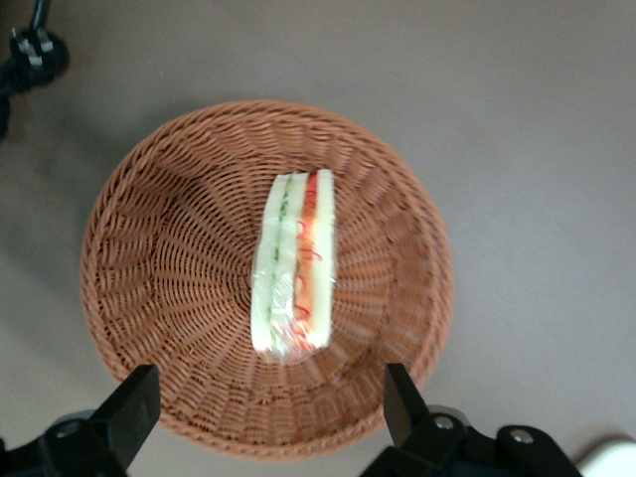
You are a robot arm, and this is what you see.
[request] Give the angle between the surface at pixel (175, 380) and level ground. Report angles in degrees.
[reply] about 56 degrees
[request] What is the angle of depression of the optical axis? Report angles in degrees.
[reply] about 81 degrees
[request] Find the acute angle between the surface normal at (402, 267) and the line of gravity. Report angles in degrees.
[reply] about 61 degrees
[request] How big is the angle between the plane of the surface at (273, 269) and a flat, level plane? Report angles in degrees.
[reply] about 47 degrees
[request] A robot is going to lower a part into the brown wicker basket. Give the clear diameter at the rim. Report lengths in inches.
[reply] about 10.6 inches
